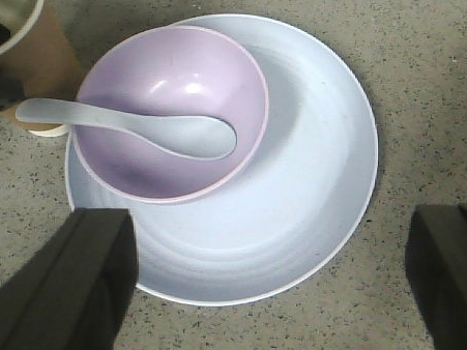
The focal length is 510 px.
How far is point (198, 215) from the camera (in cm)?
37.1
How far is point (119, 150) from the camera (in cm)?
36.8
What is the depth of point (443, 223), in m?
0.105
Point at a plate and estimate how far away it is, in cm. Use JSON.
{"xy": [237, 244], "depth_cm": 36.0}
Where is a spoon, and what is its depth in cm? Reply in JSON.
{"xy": [199, 138], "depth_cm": 38.9}
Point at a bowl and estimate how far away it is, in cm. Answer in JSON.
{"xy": [169, 70], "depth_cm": 39.9}
